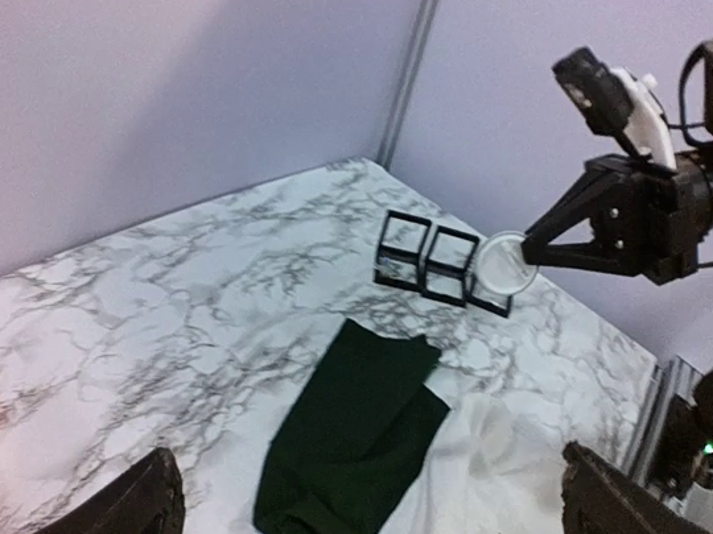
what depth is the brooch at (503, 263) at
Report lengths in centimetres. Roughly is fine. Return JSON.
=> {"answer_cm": 27}
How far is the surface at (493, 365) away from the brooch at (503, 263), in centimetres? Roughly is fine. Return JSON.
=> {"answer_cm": 33}
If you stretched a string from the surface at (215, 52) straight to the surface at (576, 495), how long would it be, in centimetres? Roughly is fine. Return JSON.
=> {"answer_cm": 62}
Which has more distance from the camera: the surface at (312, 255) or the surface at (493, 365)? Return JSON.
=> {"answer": "surface at (312, 255)"}
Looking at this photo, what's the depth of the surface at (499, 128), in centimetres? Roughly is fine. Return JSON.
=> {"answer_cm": 78}
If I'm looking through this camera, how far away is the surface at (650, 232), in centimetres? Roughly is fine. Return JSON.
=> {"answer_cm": 23}
